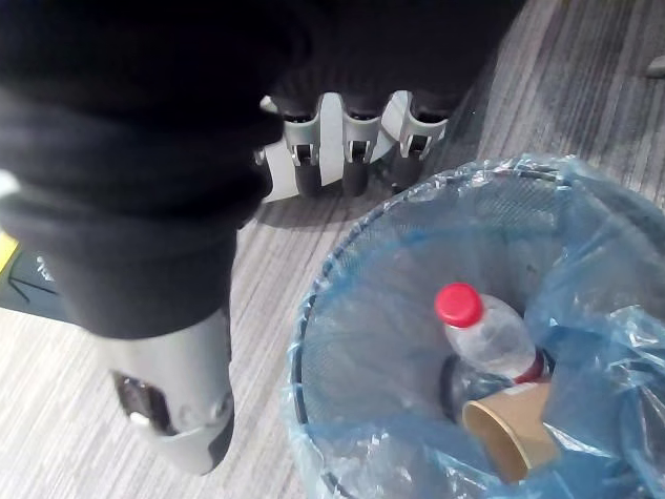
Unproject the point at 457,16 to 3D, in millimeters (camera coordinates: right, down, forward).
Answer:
(25, -48, 66)

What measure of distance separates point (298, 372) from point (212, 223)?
20.4cm

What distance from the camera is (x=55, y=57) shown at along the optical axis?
0.039 metres

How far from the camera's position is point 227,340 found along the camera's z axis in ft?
0.255

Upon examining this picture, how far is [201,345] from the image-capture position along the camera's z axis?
0.229ft

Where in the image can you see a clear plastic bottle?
(489, 335)

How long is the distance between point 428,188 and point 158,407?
0.686 feet

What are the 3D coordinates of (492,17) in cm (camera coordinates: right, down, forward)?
(3.3, -4.8, 6.7)

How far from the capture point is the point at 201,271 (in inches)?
2.47

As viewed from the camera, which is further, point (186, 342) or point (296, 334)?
point (296, 334)

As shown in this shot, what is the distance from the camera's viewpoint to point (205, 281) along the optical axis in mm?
65

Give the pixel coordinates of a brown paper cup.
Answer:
(508,440)

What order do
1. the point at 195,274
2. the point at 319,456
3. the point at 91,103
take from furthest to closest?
the point at 319,456 → the point at 195,274 → the point at 91,103

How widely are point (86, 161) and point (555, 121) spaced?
66.6cm

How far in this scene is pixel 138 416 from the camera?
0.227 feet

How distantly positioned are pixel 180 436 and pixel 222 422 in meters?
0.010

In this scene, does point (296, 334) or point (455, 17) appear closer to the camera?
point (455, 17)

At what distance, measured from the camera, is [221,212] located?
58 millimetres

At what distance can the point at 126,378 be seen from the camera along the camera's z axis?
0.216 feet
